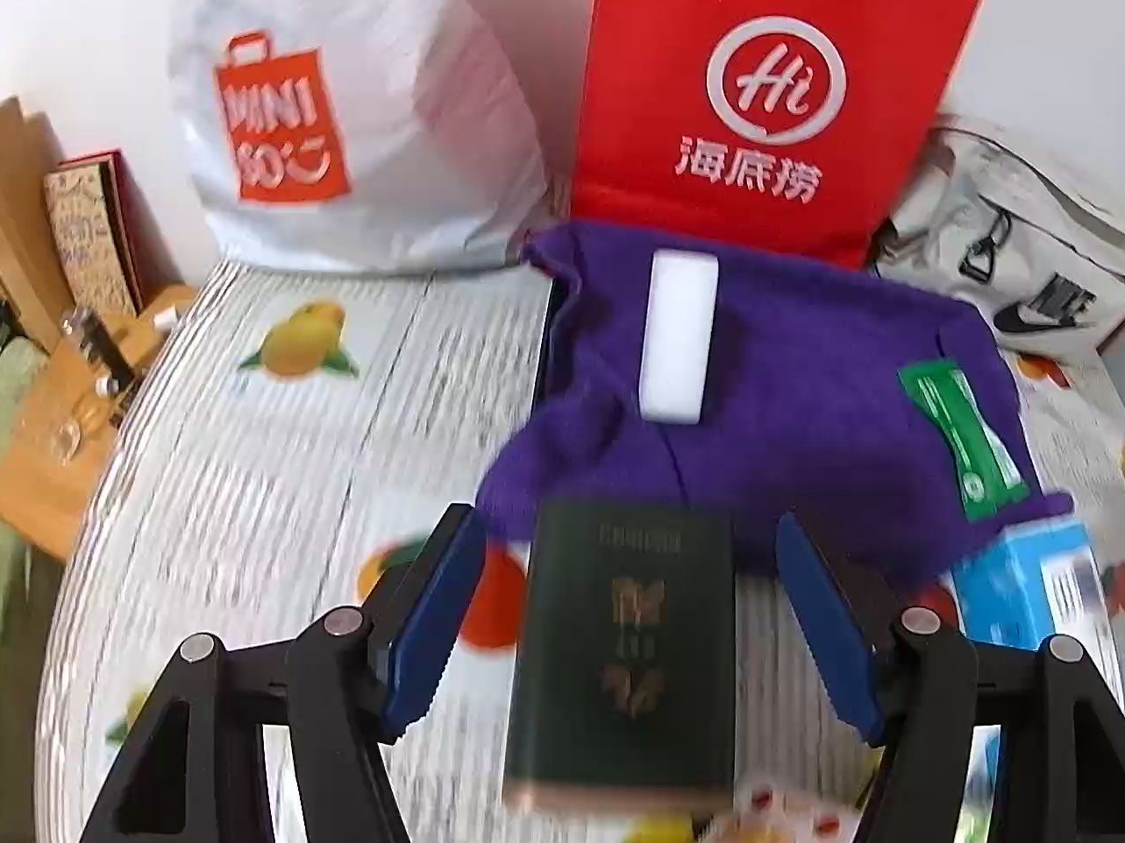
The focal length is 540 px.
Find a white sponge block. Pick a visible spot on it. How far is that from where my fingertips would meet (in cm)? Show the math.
Where the fingertips would meet: at (630, 516), depth ≈ 13.1 cm
White sponge block: at (680, 337), depth ≈ 25.9 cm
Forward = object depth - fingertip depth = 25.9 - 13.1 = 12.8 cm
Right of the fingertips ≈ 2.4 cm
Down from the fingertips ≈ -5.3 cm
Total distance = sqrt(forward^2 + right^2 + down^2) = sqrt(12.8^2 + 2.4^2 + (-5.3)^2) = 14.1 cm
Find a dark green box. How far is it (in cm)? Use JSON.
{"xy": [628, 653], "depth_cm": 16.8}
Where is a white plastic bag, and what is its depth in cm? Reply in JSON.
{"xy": [334, 74], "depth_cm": 19.4}
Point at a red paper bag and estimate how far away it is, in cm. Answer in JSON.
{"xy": [764, 92], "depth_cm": 28.7}
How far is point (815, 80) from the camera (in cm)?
27.6
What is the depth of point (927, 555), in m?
0.244
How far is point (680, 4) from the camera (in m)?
0.249
